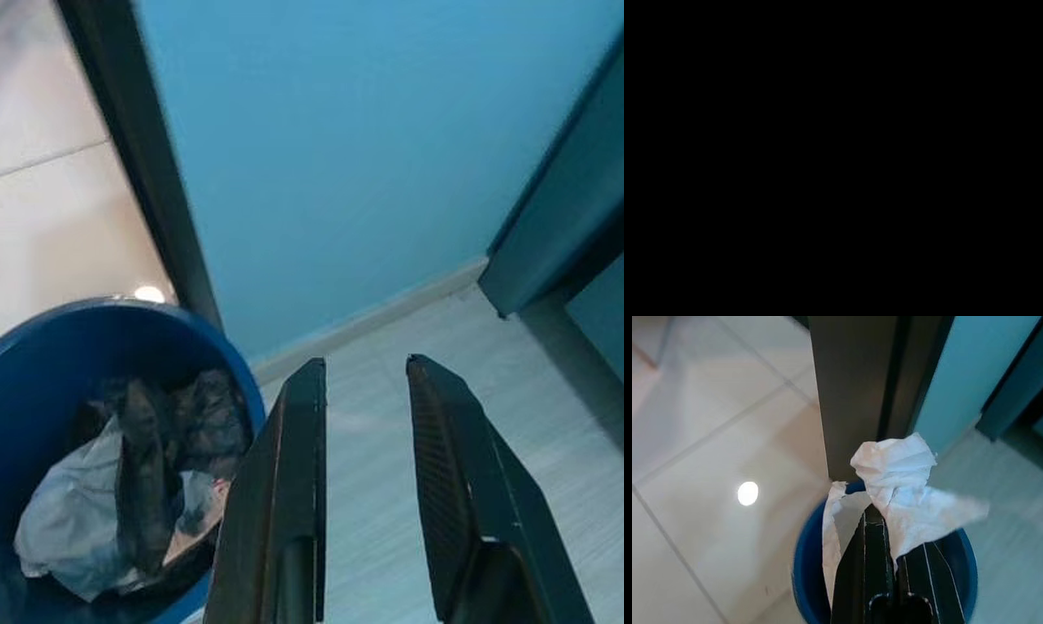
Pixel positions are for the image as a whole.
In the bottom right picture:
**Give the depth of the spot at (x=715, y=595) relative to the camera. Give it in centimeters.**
73.2

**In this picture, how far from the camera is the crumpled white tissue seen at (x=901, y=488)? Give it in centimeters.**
9.1

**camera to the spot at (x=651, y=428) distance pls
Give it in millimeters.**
934

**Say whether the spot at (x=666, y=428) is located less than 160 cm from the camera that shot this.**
Yes

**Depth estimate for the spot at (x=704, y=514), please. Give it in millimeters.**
822

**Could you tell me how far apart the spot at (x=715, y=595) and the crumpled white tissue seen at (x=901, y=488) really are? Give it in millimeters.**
776

